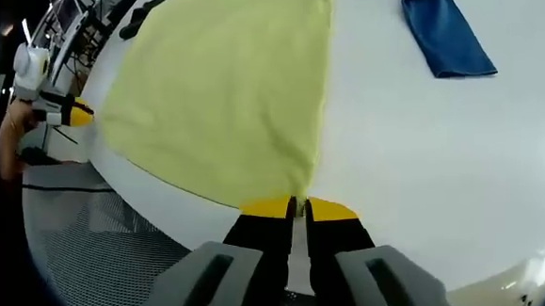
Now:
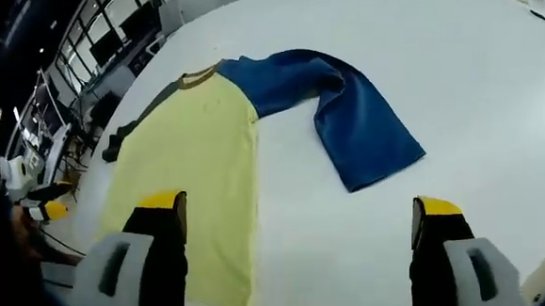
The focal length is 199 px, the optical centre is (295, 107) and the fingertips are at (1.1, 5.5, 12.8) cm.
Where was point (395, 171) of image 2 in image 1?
[474, 75]
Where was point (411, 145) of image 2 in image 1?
[485, 59]
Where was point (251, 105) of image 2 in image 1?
out of view
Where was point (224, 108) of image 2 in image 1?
out of view
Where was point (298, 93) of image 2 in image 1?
out of view
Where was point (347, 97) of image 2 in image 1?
out of view
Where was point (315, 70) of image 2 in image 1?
out of view
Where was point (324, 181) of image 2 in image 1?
[408, 60]
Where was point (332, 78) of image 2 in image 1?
out of view
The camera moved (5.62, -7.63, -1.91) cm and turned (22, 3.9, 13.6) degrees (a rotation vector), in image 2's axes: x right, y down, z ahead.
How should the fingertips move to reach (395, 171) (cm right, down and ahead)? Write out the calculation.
Match in image 1: (474, 75)
Lens distortion: too large to triangulate
Depth ≈ 16.7 cm
Right of the camera ≈ 9.7 cm
Down from the camera ≈ 6.2 cm
From the fingertips = (right, down, depth) - fingertips = (9.7, 6.2, 16.7) - (1.1, 5.5, 12.8) = (8.6, 0.7, 3.9) cm
Between the fingers? no
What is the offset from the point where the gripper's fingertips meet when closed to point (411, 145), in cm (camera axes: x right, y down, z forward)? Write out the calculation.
Match in image 1: (485, 59)
Lens distortion: too large to triangulate
Depth ≈ 17.8 cm
Right of the camera ≈ 12.0 cm
Down from the camera ≈ 4.0 cm
From the fingertips = (right, down, depth) - fingertips = (12.0, 4.0, 17.8) - (1.1, 5.5, 12.8) = (10.9, -1.5, 5.0) cm
Between the fingers? no
